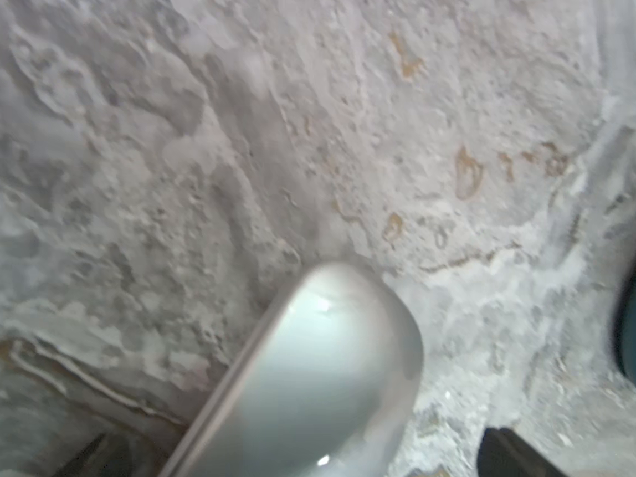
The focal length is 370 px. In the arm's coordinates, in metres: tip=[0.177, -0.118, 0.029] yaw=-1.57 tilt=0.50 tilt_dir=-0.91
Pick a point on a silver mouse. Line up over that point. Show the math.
Silver mouse: at (299, 399)
Spot straight below the gripper: (304, 437)
Error right in the image ≈ -0.001 m
Error up in the image ≈ 0.009 m
Image right, in the arm's axes = (cos(yaw), sin(yaw)) = (cos(-1.57), sin(-1.57)) = (0.001, -1.000)
Image up, in the arm's axes = (-sin(yaw), cos(yaw)) = (1.000, 0.001)
Move = error right · image right + error up · image up = -0.001 · (0.001, -1.000) + 0.009 · (1.000, 0.001) = (0.009, 0.001) m
Goal = tip + move = (0.177, -0.118) + (0.009, 0.001) = (0.186, -0.117) m
Distance to move = √(0.009² + 0.001²) = 0.009 m
Lined up before the move (within 0.02 m)? 0.009 < 0.02, so yes
